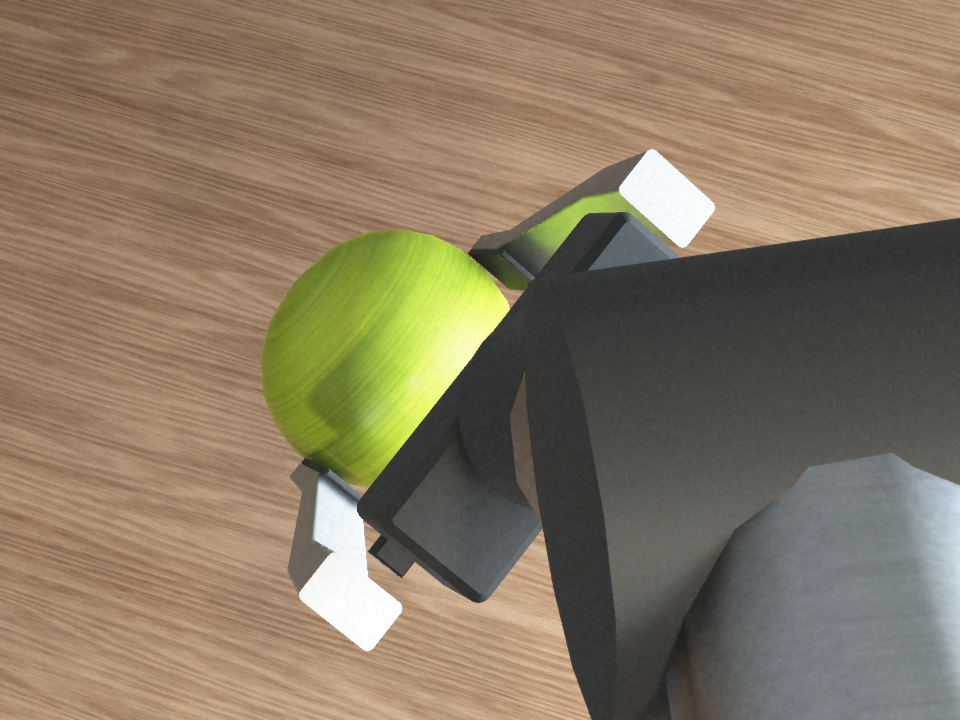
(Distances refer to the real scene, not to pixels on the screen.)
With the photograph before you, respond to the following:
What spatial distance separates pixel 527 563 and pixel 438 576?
1.272 feet

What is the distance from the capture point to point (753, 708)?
0.30 meters

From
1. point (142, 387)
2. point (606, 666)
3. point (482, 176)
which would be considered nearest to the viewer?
point (606, 666)

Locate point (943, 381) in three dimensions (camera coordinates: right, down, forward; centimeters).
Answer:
(6.6, 0.3, 32.1)

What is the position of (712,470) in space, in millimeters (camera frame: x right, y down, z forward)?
(33, 15, 315)

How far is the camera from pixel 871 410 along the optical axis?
1.047 feet

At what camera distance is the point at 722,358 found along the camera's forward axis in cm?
32.2

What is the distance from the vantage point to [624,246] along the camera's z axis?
476mm

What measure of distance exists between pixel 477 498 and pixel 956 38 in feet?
2.12

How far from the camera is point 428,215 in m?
0.98

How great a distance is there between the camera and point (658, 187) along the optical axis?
1.676 feet

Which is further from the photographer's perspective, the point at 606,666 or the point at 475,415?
the point at 475,415

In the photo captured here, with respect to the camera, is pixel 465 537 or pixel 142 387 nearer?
pixel 465 537

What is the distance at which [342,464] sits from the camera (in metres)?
0.58

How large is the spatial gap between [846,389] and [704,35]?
2.470 ft

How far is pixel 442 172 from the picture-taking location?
99.8 centimetres

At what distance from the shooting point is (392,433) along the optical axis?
56.6cm

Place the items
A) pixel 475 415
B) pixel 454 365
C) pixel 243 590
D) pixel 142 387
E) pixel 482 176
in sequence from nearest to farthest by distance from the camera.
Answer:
pixel 475 415 → pixel 454 365 → pixel 243 590 → pixel 142 387 → pixel 482 176

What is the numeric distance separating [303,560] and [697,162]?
20.68 inches

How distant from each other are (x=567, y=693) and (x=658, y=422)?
521 mm

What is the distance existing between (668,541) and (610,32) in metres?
0.76

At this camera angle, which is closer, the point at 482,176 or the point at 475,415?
the point at 475,415

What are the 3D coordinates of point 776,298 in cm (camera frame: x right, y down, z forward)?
(4.3, -0.9, 32.9)
